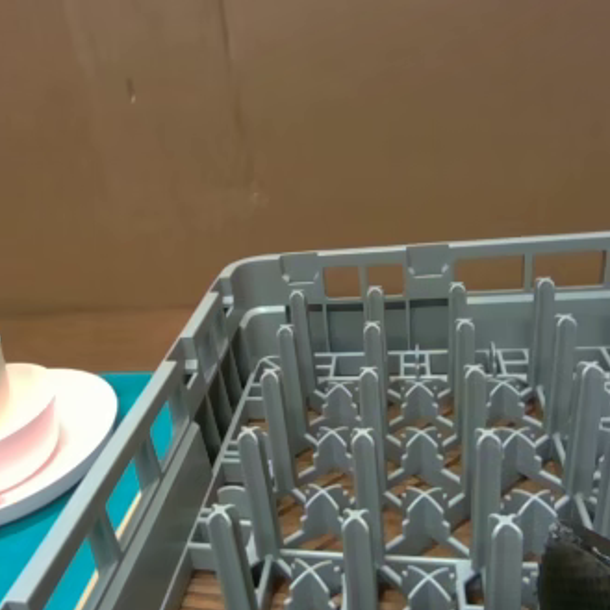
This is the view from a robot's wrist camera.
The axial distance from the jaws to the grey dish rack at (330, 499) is 7.0 in.
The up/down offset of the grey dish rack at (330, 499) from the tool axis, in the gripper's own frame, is 5.5 in down.
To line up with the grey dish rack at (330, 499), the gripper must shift right.
